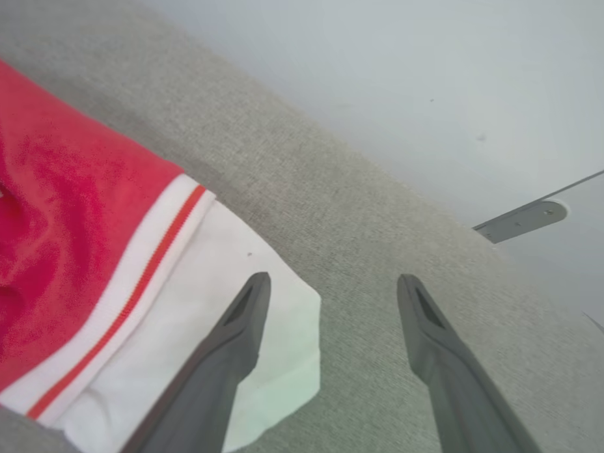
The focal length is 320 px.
depth margin the spot at (442, 158) over the spot at (332, 154) = 12 cm
the spot at (430, 140) depth estimate = 33 cm
depth at the spot at (536, 66) = 22 cm
depth at the spot at (367, 388) = 18 cm
camera proximity the spot at (532, 178) vs the spot at (121, 129) = the spot at (121, 129)
dist the spot at (332, 154) to the spot at (430, 140) = 16 cm
real distance the spot at (442, 158) to the spot at (536, 66) = 13 cm
